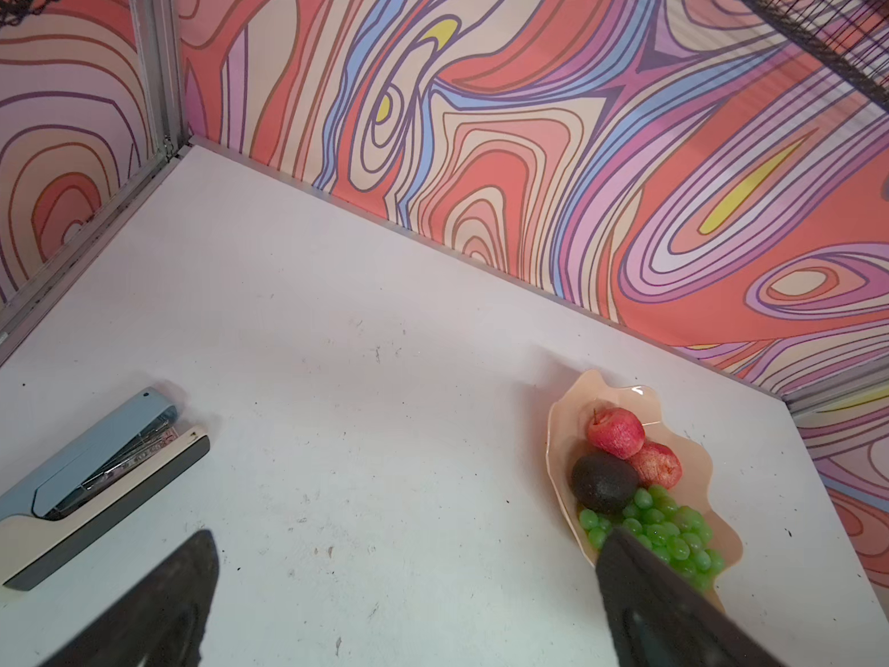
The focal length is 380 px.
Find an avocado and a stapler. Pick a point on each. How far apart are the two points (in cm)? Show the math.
Avocado: pixel (602, 477), depth ≈ 41.1 cm
Stapler: pixel (129, 455), depth ≈ 29.5 cm
Gap across the image ≈ 42.7 cm
Depth gap = 41.1 − 29.5 = 11.6 cm
Distance = √(gap across the image² + depth gap²) = √(42.7² + 11.6²) = 44.2 cm
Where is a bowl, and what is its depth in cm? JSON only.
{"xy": [590, 396], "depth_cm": 48.4}
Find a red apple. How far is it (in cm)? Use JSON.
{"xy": [613, 432], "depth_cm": 44.7}
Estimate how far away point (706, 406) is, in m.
0.640
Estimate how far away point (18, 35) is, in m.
0.311
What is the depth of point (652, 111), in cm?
45.7
